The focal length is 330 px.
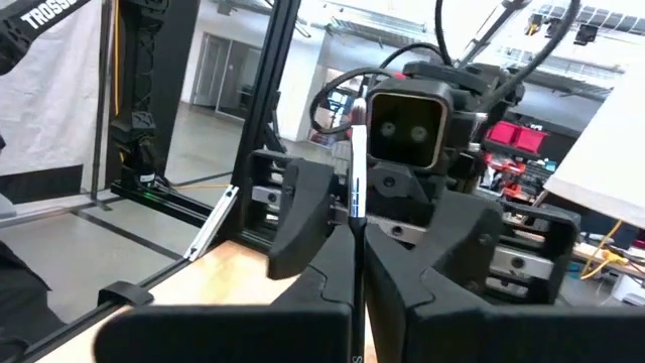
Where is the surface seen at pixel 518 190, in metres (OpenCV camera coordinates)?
(1.190, 0.042, 1.979)

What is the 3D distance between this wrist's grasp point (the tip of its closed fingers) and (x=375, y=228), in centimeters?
1.2

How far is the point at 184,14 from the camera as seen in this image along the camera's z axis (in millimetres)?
2635

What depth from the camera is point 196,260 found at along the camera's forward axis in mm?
521

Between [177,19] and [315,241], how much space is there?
9.698 ft

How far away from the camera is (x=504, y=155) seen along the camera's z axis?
1939mm

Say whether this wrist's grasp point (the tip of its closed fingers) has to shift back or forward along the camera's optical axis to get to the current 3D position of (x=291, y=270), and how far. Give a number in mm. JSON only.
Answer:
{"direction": "forward", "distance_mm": 31}

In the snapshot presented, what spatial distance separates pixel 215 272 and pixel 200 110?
16.418 ft

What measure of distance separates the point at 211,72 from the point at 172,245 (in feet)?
11.966

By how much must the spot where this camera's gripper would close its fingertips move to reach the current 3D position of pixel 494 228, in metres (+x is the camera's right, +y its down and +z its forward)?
(0.067, 0.002, 0.038)

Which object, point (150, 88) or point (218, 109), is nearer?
point (150, 88)

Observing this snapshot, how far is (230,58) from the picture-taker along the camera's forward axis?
4.817 meters

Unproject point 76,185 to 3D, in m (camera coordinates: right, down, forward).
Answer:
(-1.679, 0.013, 2.185)

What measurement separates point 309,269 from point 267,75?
0.523 m

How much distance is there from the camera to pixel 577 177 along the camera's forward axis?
0.287 m

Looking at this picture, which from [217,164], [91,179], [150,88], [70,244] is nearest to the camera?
[150,88]

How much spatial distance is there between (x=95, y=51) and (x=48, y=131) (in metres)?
0.589

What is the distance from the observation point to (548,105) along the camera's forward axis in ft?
12.900

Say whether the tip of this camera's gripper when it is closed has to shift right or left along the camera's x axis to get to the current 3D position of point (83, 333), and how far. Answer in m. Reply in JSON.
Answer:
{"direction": "left", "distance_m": 0.263}

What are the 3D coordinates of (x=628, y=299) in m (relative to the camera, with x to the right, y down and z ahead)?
(3.011, 1.155, 3.198)

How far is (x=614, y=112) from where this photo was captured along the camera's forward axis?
0.292 meters

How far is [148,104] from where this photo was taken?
632 mm

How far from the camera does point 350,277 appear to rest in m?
0.069

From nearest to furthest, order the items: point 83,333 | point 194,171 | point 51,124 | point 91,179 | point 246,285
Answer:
point 83,333, point 246,285, point 51,124, point 91,179, point 194,171

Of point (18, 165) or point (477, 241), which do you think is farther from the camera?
point (18, 165)

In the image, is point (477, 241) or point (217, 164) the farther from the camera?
point (217, 164)

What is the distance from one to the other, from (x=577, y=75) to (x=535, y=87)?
17.15 inches
